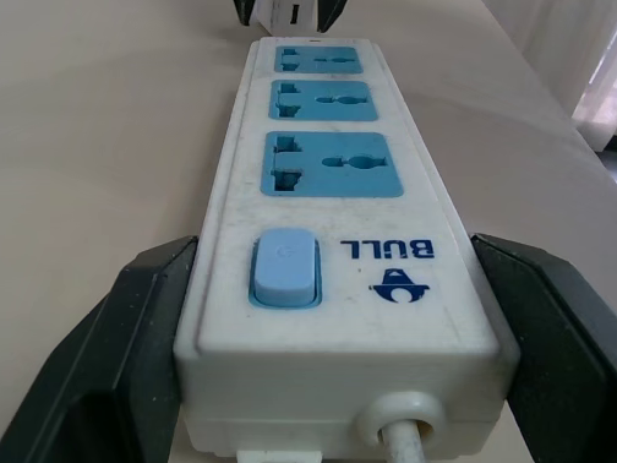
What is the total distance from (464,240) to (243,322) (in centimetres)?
4.8

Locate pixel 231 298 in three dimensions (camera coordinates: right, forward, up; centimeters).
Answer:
(-1.3, 8.3, -1.1)

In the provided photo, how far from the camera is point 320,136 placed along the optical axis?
0.447ft

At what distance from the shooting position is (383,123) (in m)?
0.144

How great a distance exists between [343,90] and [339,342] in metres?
0.109

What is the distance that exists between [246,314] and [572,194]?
0.168 m

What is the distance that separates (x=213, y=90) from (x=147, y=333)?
7.11 inches

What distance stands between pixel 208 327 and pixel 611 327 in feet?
0.189

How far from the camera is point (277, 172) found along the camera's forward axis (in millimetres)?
121

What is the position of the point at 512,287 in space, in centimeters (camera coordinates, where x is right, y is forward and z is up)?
(3.4, 8.3, -0.9)

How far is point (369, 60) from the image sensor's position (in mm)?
190

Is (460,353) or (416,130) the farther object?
(416,130)

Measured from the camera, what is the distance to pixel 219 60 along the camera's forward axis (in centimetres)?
25.1

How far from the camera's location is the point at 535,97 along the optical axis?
268mm

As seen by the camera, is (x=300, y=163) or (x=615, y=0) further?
(x=615, y=0)

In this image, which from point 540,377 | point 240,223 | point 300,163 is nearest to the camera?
point 540,377

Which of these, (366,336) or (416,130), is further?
(416,130)

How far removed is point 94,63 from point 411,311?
217mm

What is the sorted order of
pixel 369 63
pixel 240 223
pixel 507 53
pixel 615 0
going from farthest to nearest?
pixel 615 0, pixel 507 53, pixel 369 63, pixel 240 223

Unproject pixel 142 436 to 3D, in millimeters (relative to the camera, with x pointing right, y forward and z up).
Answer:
(-22, 64, -27)

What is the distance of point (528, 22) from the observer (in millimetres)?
1093

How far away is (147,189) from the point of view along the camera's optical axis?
16.2 cm

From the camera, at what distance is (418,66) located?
0.920ft
